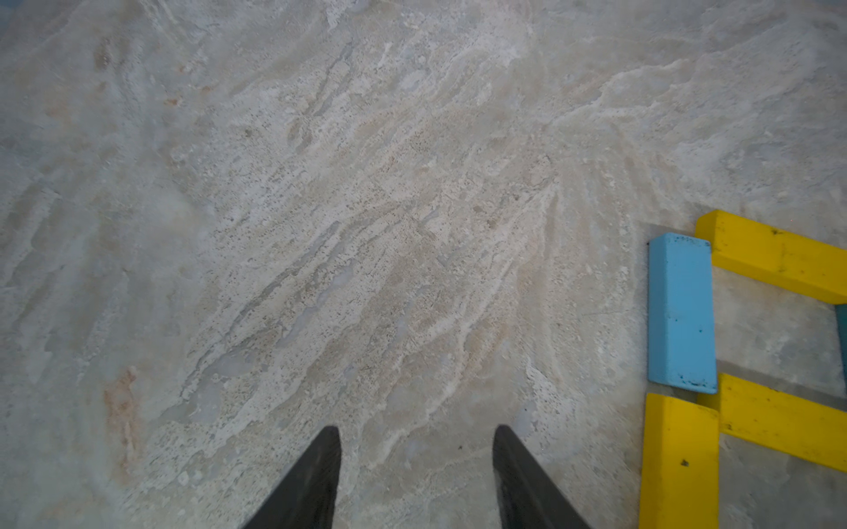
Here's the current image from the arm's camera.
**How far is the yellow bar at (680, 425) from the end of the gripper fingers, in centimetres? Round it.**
Roughly 16 cm.

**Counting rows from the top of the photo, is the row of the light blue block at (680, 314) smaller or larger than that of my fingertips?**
Smaller.

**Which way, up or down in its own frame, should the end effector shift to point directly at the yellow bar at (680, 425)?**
Down.

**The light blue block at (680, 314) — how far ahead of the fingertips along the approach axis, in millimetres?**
Roughly 82 mm.

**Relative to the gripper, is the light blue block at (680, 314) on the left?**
No.

